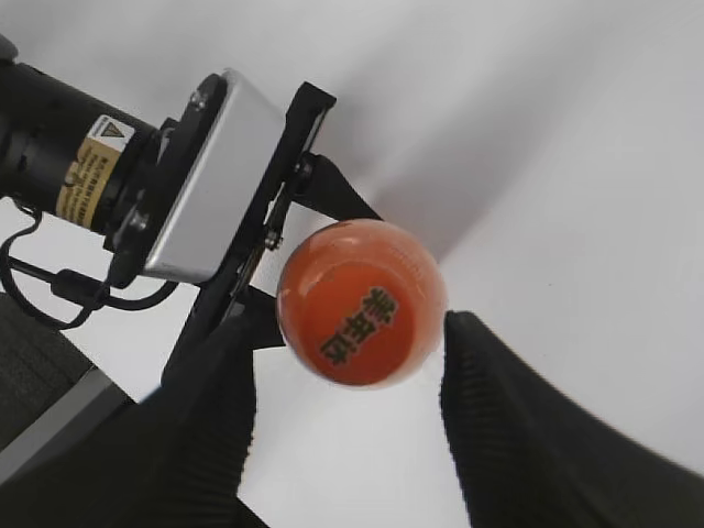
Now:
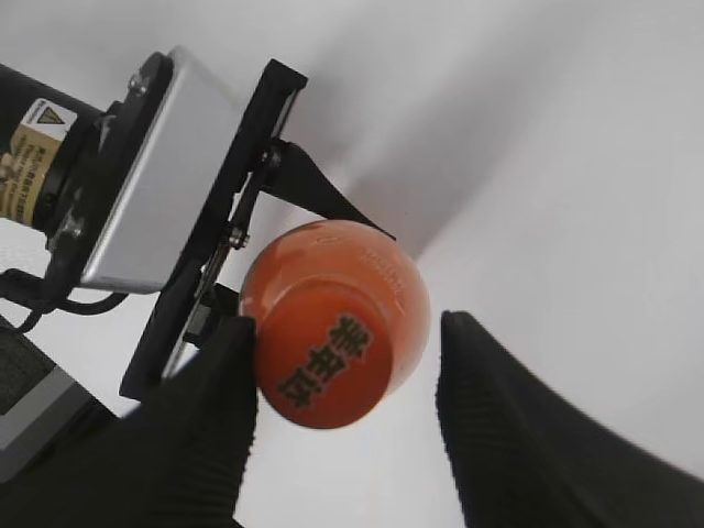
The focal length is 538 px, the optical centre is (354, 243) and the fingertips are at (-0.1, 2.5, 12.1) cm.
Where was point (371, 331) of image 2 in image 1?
[397, 300]
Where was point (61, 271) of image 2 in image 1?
[127, 258]
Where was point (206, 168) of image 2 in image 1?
[252, 172]
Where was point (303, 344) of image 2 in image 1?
[339, 313]
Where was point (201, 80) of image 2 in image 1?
[251, 97]
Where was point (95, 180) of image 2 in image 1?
[157, 182]
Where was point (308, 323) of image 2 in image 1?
[343, 296]
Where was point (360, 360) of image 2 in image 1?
[388, 325]
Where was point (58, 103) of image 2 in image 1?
[119, 119]
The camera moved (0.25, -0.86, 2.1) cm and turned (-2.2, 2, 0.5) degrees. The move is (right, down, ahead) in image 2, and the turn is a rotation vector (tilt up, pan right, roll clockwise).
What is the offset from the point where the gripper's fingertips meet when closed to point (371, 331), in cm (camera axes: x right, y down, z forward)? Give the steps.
Same point in image 1: (397, 300)
Lens distortion: small
With the camera's turn undone = (397, 300) rotated by (2.2, -2, -0.5) degrees = (378, 279)
Parallax in y = 279 - 331 = -52 px
Pixels from centre = 279 - 243 = 36 px
Depth = (focal length × move down - pixels from centre × move ahead) / parallax = (538 × (-0.86) - 36 × 2.1) / (-52) = (-462.68 - 75.6) / (-52) = -538.28 / (-52) = 10.4 cm
Right of the camera = (x - centre x) × depth / focal length = (371 - 354) × 10.4 / 538 = 0.3 cm
Down from the camera = (y - centre y) × depth / focal length = (331 - 243) × 10.4 / 538 = 1.7 cm
From the fingertips = (right, down, depth) - fingertips = (0.3, 1.7, 10.4) - (-0.1, 2.5, 12.1) = (0.4, -0.8, -1.7) cm
Between the fingers? maybe
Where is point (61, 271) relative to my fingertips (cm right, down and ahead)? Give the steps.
Same point in image 1: (127, 258)
Lens distortion: small
With the camera's turn undone = (127, 258) rotated by (2.2, -2, -0.5) degrees = (105, 240)
Parallax in x = 105 - 61 = 44 px
Pixels from centre = 105 - 354 = -249 px
Depth = (focal length × move right - pixels from centre × move ahead) / parallax = (538 × 0.25 - (-249) × 2.1) / 44 = (134.5 - (-522.9)) / 44 = 657.4 / 44 = 14.9 cm
Right of the camera = (x - centre x) × depth / focal length = (61 - 354) × 14.9 / 538 = -8.1 cm
Down from the camera = (y - centre y) × depth / focal length = (271 - 243) × 14.9 / 538 = 0.8 cm
From the fingertips = (right, down, depth) - fingertips = (-8.1, 0.8, 14.9) - (-0.1, 2.5, 12.1) = (-8.0, -1.7, 2.8) cm
Between the fingers? no
